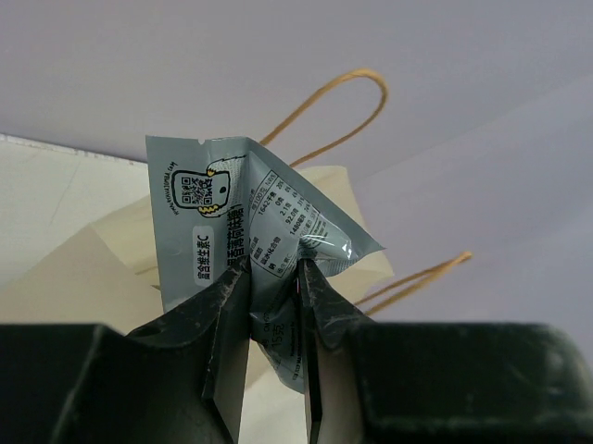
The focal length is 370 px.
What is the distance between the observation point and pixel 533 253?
2.124 feet

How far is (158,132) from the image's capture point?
19.92 inches

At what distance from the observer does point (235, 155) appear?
125mm

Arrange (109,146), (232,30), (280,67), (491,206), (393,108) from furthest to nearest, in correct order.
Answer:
(491,206) > (393,108) > (109,146) > (280,67) > (232,30)

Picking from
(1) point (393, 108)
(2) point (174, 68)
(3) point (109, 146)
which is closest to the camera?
(2) point (174, 68)

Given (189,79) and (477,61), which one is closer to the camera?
(189,79)

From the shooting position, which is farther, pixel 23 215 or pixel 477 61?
pixel 477 61

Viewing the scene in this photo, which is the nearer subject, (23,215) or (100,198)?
(23,215)

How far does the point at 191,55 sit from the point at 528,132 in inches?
23.83

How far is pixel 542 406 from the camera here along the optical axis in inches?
1.17

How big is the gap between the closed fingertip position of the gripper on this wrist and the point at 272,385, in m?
0.513

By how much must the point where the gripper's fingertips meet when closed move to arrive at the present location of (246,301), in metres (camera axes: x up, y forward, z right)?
(-0.010, -0.022, -0.010)

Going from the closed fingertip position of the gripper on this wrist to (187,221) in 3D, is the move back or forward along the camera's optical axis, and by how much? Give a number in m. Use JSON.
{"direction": "back", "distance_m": 0.018}

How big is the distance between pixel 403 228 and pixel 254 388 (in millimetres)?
451

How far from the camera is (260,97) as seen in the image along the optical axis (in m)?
0.482

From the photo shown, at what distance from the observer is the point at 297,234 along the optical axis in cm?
13.1

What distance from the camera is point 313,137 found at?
623mm

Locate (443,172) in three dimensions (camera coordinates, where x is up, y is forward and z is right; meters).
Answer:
(0.109, 0.744, 0.316)

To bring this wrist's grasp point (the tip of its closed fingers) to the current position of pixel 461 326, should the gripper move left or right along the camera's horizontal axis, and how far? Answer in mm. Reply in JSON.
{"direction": "right", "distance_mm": 22}

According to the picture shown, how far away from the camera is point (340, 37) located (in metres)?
0.411

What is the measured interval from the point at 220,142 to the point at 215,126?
42.9 centimetres

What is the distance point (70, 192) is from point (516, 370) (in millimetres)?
514

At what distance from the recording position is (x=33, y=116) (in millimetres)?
414

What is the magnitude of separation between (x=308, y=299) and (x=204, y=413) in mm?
40

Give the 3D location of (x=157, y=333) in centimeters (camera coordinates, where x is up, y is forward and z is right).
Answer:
(-2.1, 7.2, -2.6)

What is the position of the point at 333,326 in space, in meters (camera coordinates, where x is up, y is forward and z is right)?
(-0.022, 0.077, 0.009)

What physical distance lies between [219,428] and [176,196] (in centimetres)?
7.6
